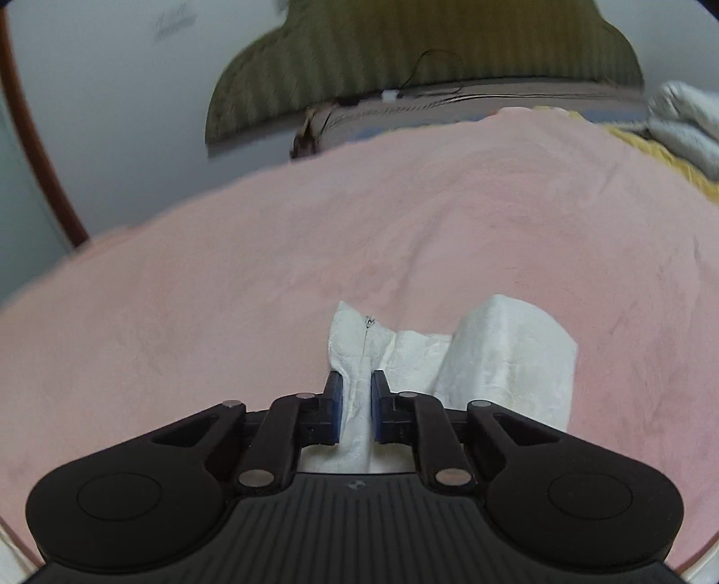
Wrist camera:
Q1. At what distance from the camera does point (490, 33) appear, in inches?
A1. I'd estimate 36.5 in.

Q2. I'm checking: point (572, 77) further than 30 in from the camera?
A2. yes

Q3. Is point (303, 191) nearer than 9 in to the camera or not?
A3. no

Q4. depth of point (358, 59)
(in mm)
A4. Its depth is about 968 mm.

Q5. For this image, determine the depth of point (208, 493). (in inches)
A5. 1.9 in.

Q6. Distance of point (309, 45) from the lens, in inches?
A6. Looks like 35.5 in.

